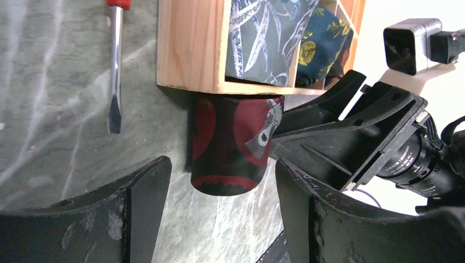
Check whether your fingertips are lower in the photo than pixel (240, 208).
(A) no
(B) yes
A
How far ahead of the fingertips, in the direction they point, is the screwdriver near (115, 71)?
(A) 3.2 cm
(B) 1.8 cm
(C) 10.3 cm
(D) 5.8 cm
B
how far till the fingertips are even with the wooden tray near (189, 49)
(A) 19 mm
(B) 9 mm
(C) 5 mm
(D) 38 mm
D
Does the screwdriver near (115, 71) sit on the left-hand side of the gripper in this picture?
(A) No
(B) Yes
B
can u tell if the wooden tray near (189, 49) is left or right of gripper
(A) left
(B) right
A
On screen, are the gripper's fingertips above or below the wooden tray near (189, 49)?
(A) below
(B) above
A
